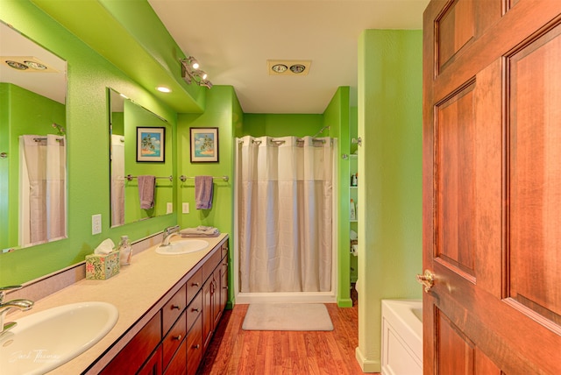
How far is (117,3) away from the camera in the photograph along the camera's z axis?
1111 mm

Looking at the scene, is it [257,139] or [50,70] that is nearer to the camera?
[50,70]

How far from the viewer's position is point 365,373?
63.9 inches

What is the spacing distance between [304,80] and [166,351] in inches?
96.4

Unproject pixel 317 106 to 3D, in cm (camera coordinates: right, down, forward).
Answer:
(52, -113, 308)

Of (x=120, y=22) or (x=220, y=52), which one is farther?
(x=220, y=52)

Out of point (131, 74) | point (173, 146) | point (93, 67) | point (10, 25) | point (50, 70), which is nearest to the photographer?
point (10, 25)

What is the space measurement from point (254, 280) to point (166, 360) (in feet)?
5.34

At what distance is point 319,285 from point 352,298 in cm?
44

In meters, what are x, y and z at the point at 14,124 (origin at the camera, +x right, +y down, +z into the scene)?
(-1.13, -0.27, 0.94)

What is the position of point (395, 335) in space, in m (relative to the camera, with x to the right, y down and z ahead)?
(0.74, 0.95, 1.43)

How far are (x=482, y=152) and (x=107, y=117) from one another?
6.39 ft

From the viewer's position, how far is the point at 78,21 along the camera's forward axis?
1.11 meters

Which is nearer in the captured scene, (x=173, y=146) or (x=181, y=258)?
(x=181, y=258)

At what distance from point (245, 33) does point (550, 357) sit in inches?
82.4

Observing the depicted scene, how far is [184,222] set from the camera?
2455 millimetres

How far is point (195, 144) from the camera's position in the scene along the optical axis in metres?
2.47

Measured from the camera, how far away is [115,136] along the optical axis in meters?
1.54

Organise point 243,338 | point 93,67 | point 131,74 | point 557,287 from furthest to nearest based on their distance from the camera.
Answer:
point 243,338, point 131,74, point 93,67, point 557,287

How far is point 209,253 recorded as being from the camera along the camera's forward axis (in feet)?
5.85

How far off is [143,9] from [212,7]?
405 millimetres

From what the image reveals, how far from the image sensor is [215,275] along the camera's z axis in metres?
1.96

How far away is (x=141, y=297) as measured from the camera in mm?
1021
